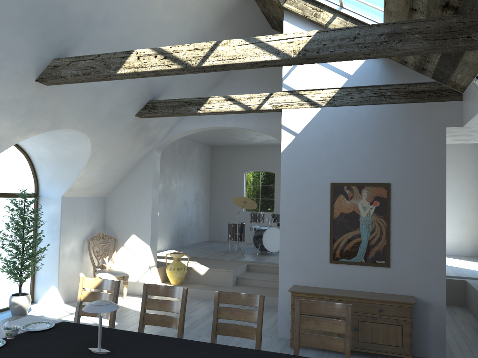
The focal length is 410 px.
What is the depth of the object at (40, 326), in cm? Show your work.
Edge pixels: (21, 328), (54, 324)
Actual size ≈ 27.5 cm
Apparent size = √((54 - 21)² + (328 - 324)²) = 33 px
Distance from the camera = focal length · actual size / apparent size = 410 · 27.5 / 33 = 341.7 cm
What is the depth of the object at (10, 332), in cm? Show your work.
Edge pixels: (1, 328), (20, 328)
Actual size ≈ 14.2 cm
Apparent size = 20 - 1 = 19 px
Distance from the camera = focal length · actual size / apparent size = 410 · 14.2 / 19 = 306.4 cm
